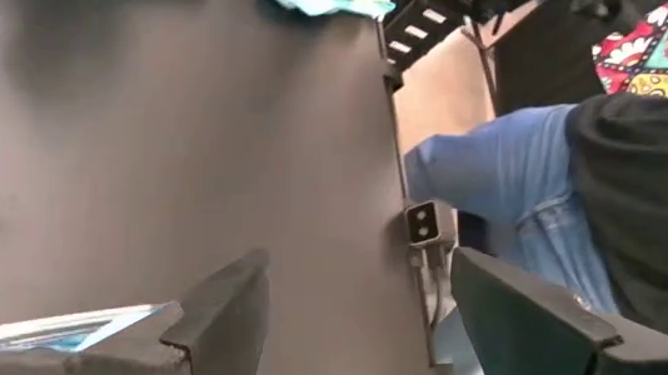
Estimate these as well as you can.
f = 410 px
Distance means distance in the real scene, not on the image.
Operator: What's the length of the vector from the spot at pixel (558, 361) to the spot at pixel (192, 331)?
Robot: 59 mm
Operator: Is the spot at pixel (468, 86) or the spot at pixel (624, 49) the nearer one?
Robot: the spot at pixel (624, 49)
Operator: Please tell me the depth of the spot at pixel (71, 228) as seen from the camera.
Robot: 275 mm
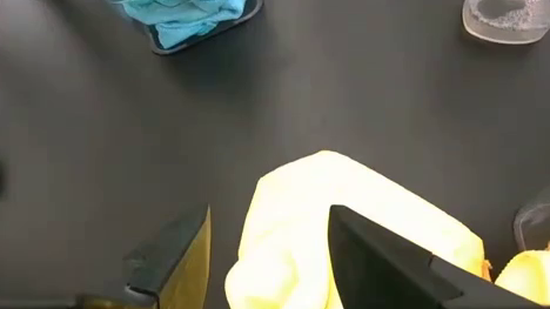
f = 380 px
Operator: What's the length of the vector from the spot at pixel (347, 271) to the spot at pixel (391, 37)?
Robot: 368 mm
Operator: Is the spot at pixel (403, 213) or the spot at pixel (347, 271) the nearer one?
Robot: the spot at pixel (347, 271)
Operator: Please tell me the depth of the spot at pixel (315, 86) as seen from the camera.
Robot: 404 mm
